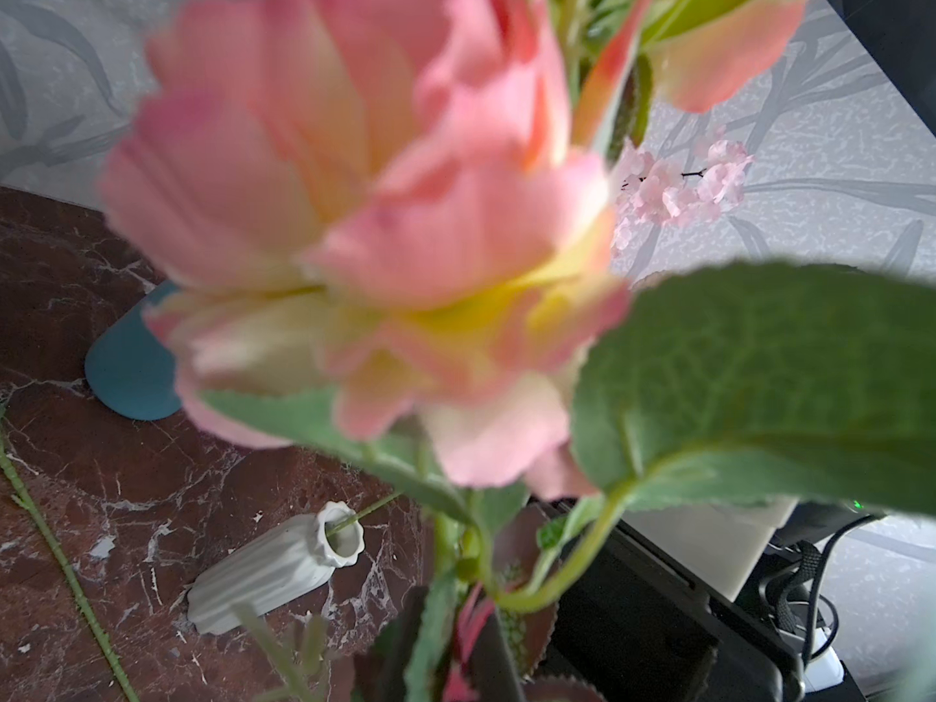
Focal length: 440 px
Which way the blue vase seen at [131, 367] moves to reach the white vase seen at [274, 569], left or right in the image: right.
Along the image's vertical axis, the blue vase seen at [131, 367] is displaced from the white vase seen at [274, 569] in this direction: up.
